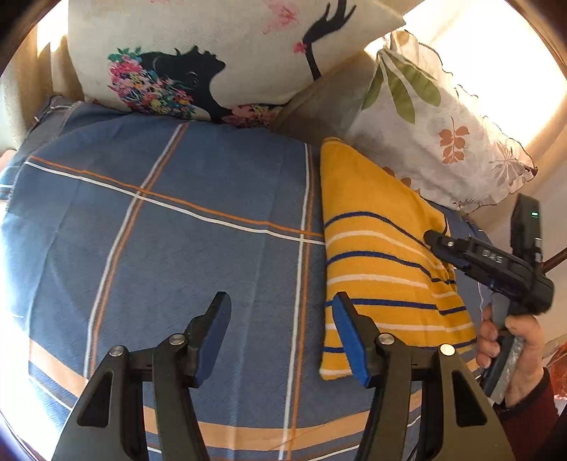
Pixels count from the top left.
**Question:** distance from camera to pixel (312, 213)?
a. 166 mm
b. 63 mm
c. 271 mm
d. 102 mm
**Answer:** c.

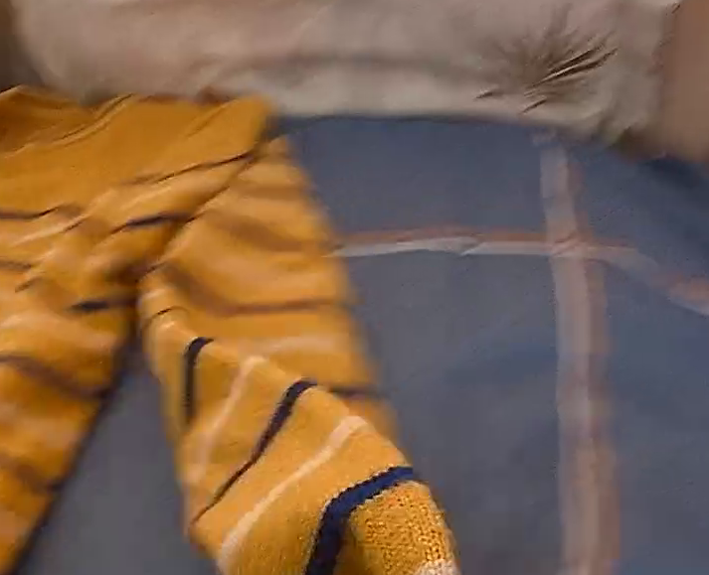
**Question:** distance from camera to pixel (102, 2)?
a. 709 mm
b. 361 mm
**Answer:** b.

